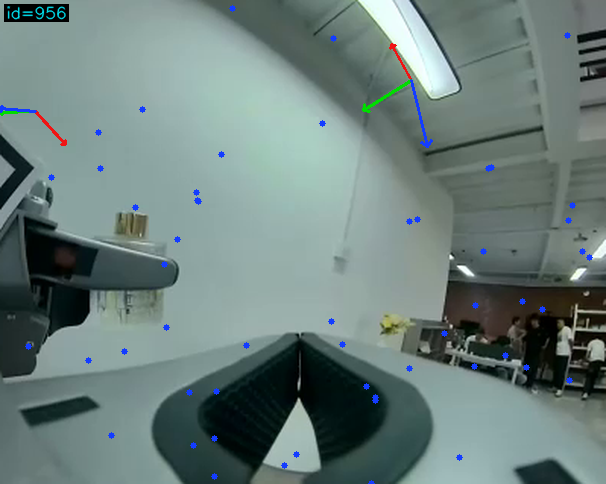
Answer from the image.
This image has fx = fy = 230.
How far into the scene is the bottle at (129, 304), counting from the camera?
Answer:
14.6 cm
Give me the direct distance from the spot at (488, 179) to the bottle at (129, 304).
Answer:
294.8 cm
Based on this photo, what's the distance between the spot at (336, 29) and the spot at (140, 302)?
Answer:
163.3 cm
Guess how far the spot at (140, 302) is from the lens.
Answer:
15.2 cm
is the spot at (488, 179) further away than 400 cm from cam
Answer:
no
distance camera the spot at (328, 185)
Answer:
118.0 cm
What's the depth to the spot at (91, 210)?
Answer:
54.6 cm
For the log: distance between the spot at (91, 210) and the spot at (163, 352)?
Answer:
53.0 cm
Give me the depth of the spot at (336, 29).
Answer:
104.4 cm
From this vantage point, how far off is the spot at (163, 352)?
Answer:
69.7 cm
